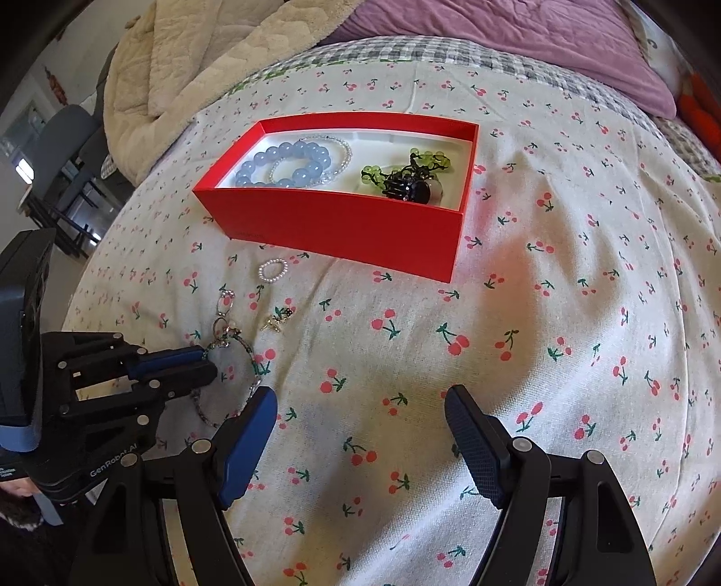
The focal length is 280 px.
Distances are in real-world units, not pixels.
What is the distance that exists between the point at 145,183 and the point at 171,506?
504 millimetres

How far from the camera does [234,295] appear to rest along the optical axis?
17.9 centimetres

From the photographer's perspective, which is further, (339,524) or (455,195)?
(455,195)

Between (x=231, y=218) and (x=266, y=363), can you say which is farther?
(x=231, y=218)

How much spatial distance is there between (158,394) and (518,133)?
1.100 feet

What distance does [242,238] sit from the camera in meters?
0.198

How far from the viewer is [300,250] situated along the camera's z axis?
0.184 m

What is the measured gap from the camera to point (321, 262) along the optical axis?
17.4 centimetres

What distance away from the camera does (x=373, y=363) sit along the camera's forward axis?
5.61 inches

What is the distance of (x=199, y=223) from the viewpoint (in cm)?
20.9

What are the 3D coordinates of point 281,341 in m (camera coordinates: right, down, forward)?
(-0.047, 0.015, 0.158)

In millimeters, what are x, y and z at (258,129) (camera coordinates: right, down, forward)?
(-89, -161, 187)

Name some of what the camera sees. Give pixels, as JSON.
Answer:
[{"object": "beige blanket", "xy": [189, 59]}, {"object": "purple pillow", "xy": [495, 32]}]

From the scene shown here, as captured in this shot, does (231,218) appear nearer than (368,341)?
No

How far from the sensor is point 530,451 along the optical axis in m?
0.065

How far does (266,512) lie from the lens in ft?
0.379

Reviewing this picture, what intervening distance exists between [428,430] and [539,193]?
0.178m

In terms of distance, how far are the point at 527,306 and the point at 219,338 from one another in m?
0.188
